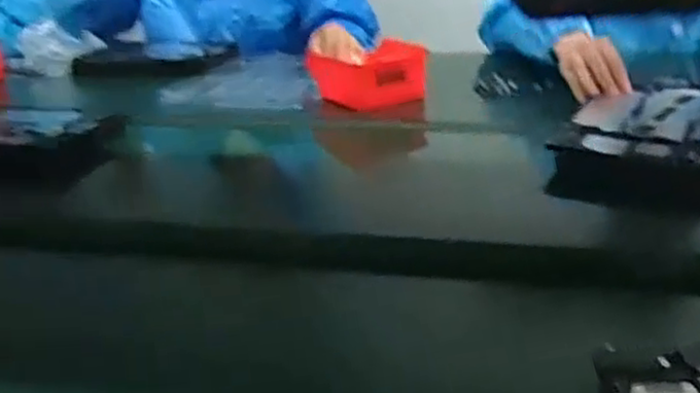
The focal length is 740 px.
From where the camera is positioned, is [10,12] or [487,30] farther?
[10,12]

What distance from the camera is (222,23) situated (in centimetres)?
137.5

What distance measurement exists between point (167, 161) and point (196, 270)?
2.552ft

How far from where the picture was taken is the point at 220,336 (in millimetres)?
821

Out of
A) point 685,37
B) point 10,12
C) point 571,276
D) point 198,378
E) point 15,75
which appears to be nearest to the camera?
point 571,276

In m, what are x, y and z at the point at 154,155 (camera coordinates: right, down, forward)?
(-0.396, -0.082, 1.503)

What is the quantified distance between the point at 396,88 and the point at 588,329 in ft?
1.441

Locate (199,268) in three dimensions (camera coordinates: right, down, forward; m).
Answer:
(-0.166, 0.079, 0.815)

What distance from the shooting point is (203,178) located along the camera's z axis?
5.187 feet

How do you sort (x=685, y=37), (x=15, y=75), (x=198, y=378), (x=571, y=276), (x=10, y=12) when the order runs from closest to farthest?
(x=571, y=276), (x=198, y=378), (x=685, y=37), (x=15, y=75), (x=10, y=12)

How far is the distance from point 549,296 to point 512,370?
0.073 m

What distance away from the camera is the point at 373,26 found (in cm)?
143.4

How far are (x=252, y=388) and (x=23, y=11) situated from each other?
982 mm

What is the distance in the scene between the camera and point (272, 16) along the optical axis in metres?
1.365

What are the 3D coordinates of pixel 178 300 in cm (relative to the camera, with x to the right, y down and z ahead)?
(-18.6, 11.3, 80.3)

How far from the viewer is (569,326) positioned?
62.8 cm

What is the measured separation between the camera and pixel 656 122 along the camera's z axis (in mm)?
787

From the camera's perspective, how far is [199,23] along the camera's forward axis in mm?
1427

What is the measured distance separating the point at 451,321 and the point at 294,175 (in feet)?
2.830

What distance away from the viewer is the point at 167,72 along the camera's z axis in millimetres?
1283

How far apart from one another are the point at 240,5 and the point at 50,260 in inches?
29.23

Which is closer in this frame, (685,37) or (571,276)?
(571,276)
